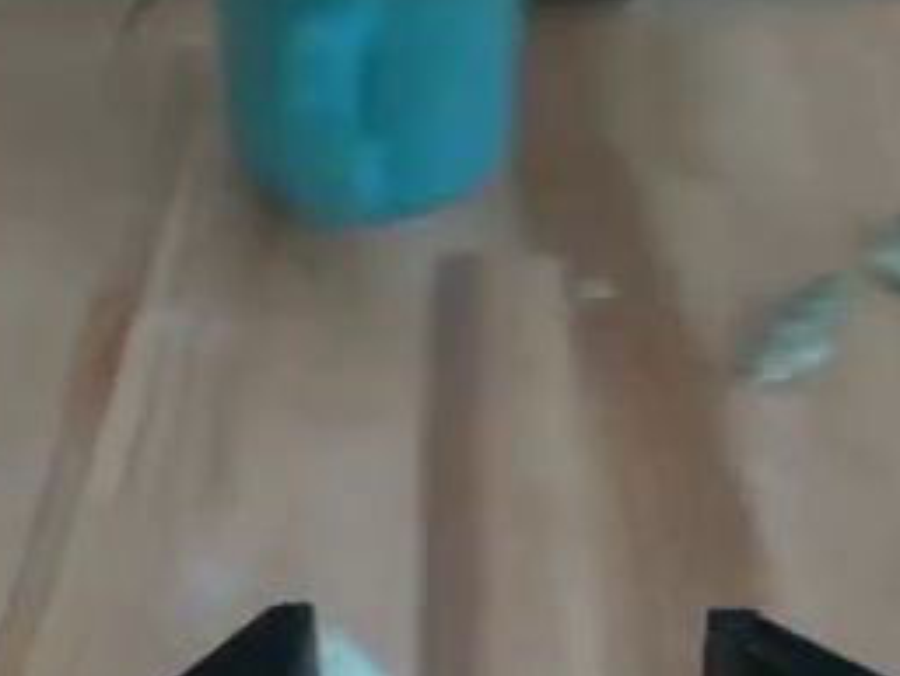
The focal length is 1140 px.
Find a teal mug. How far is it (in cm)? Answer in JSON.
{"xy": [369, 15], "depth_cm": 32.0}
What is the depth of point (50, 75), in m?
0.446
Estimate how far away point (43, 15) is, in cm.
48.2
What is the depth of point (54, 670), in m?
0.255
